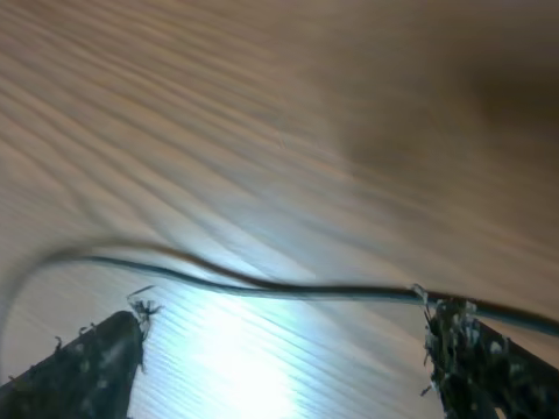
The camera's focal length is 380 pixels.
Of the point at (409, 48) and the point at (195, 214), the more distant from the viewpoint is the point at (195, 214).
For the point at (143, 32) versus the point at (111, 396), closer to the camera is the point at (111, 396).
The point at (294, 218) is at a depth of 19 centimetres.
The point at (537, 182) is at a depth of 16 centimetres.
